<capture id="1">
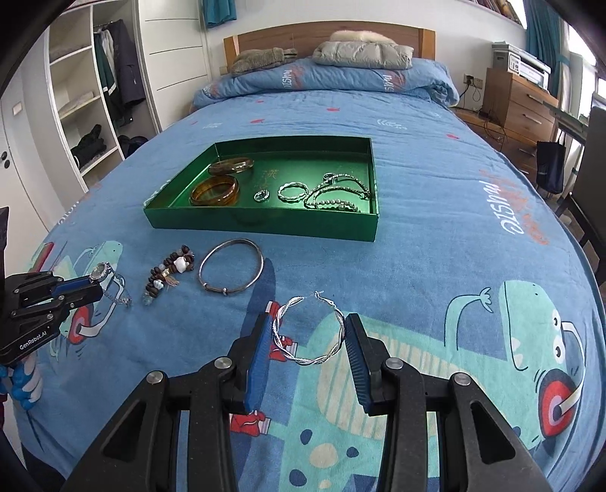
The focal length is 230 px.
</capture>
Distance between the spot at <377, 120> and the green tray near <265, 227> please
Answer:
Roughly 53.2 centimetres
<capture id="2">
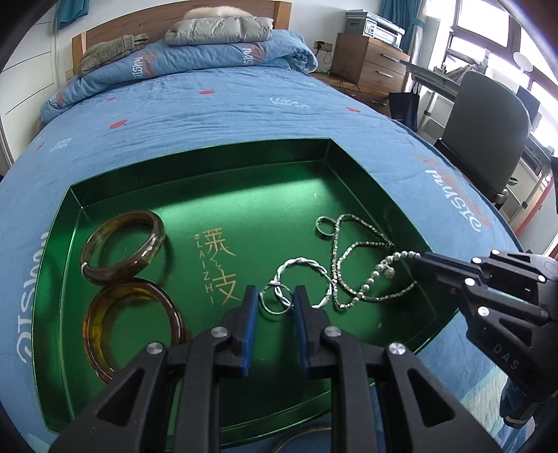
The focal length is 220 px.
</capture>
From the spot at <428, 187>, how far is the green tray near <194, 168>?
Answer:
Roughly 32.1 centimetres
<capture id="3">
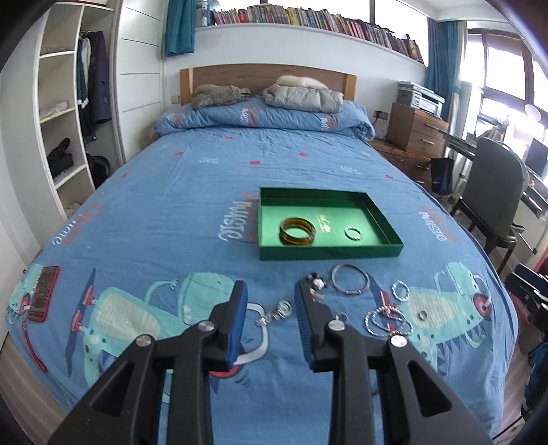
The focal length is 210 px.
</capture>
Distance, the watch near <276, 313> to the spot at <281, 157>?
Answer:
Roughly 67.8 centimetres
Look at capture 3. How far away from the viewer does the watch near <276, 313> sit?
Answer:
Roughly 29.8 centimetres
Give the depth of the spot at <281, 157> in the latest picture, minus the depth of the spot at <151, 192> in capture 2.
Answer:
64.4 centimetres
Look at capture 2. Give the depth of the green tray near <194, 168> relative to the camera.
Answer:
Roughly 19.3 centimetres
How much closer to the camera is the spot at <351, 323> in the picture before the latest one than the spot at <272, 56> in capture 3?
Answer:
122.6 centimetres
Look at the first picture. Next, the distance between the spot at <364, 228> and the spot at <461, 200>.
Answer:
Roughly 18.1 centimetres
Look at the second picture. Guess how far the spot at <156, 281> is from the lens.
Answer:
Roughly 13.1 centimetres
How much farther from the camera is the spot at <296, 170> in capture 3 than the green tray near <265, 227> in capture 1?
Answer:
47.2 centimetres
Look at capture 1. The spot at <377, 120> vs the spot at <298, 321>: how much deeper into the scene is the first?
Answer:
Roughly 37.5 centimetres
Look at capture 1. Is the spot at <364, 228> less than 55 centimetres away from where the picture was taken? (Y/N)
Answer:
Y
